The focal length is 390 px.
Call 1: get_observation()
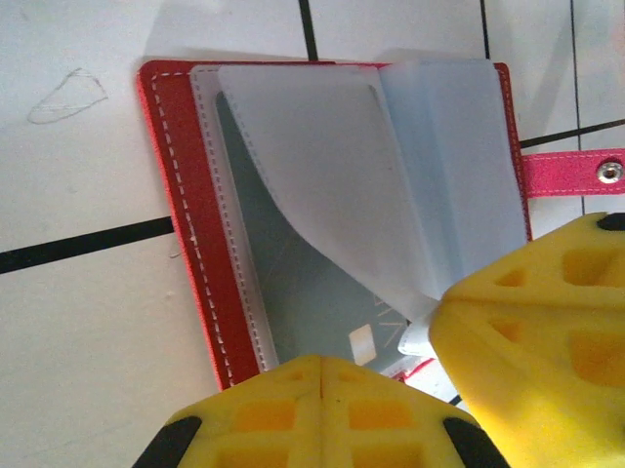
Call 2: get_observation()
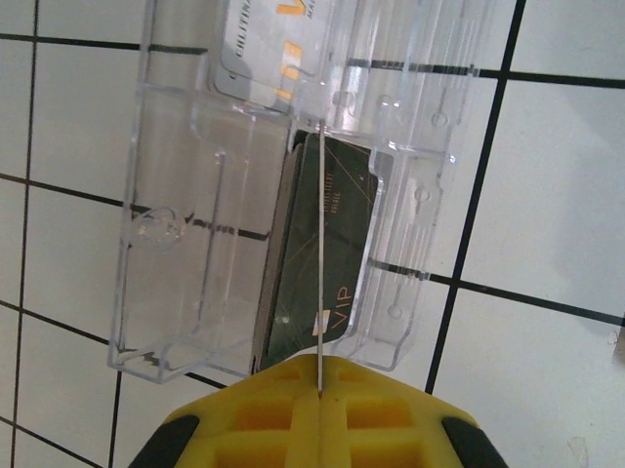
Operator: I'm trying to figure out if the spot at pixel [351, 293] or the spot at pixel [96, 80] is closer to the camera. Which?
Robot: spot at pixel [351, 293]
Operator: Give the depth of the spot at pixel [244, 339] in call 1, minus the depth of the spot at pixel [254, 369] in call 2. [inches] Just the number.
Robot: -1.9
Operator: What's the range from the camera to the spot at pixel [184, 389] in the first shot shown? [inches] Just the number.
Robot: 3.7
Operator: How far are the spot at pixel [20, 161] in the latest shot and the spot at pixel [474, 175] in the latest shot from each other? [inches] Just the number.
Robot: 12.1
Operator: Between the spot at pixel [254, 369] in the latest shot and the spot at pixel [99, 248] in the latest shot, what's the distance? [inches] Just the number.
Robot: 7.0
